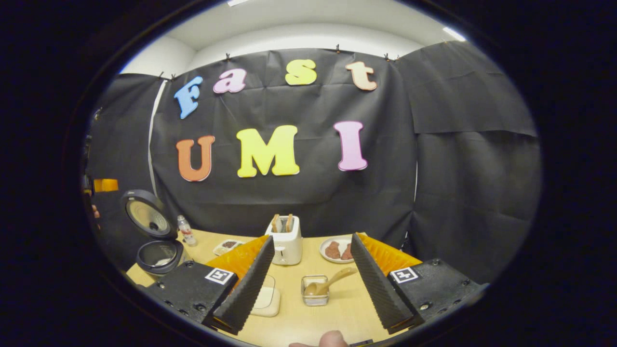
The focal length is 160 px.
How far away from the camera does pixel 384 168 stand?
33.78 inches

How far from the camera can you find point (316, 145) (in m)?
0.854

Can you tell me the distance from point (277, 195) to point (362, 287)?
0.665 metres

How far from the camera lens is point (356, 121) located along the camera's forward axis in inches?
33.47

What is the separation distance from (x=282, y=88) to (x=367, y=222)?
3.540 ft

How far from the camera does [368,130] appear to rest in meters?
0.845

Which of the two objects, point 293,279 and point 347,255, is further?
point 347,255

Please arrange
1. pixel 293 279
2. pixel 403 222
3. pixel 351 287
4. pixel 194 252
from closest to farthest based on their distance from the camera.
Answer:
pixel 351 287, pixel 293 279, pixel 194 252, pixel 403 222

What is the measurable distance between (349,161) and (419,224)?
0.669 meters

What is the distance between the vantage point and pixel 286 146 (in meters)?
0.852

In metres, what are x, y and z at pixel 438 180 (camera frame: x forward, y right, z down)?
(0.678, 0.763, 0.025)

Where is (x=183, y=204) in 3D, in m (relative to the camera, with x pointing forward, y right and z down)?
(0.751, -0.824, 0.207)

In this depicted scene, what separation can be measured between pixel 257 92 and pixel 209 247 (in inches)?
41.57

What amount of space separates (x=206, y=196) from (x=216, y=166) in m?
0.219

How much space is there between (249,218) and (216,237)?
0.247 meters

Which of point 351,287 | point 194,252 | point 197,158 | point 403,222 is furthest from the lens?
point 403,222

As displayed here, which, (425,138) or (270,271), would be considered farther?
(425,138)

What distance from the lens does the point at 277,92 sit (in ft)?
2.690

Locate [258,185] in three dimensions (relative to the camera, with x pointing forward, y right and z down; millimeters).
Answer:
(838, -286, 58)

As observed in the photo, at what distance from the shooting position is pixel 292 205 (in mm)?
841

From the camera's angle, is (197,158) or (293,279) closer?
(293,279)

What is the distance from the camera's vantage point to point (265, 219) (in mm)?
835

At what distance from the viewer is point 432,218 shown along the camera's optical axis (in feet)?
2.241
